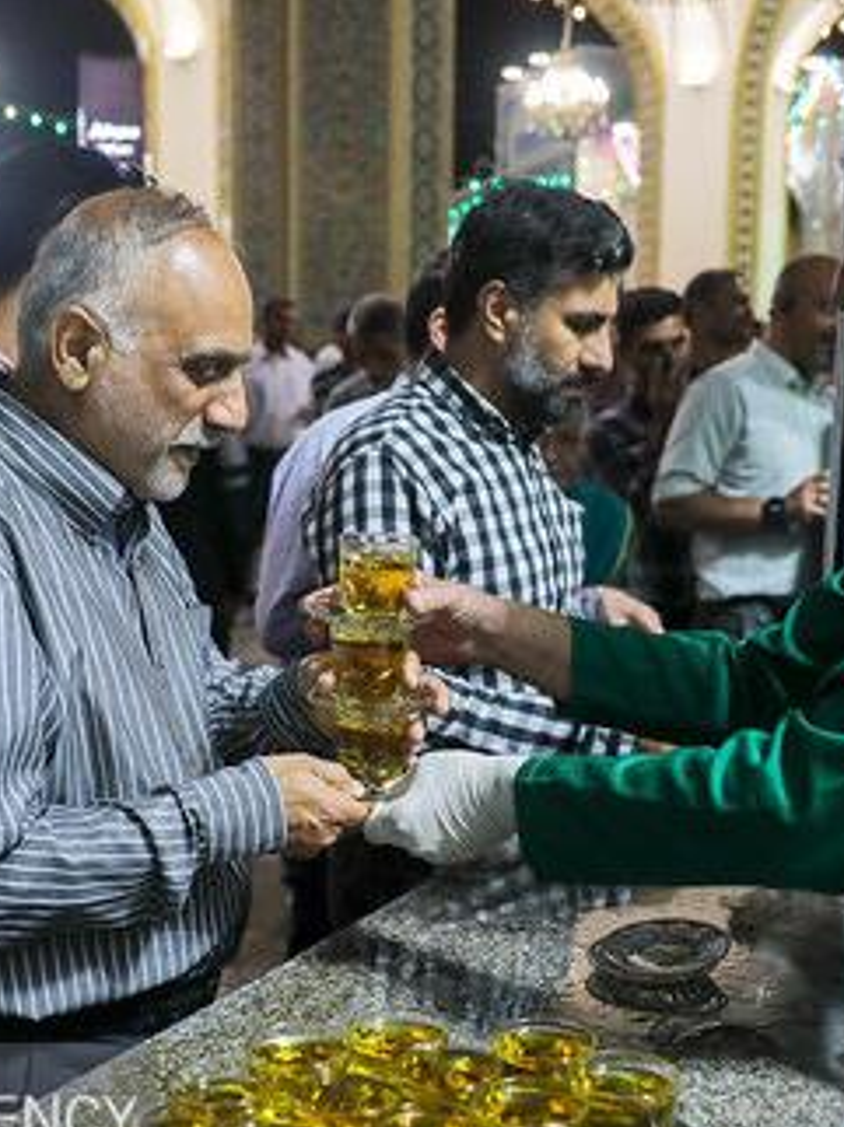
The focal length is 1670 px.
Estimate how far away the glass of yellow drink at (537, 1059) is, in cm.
152.8
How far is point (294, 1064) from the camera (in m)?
1.511
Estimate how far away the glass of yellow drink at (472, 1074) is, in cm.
150.1
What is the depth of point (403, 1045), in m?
1.540
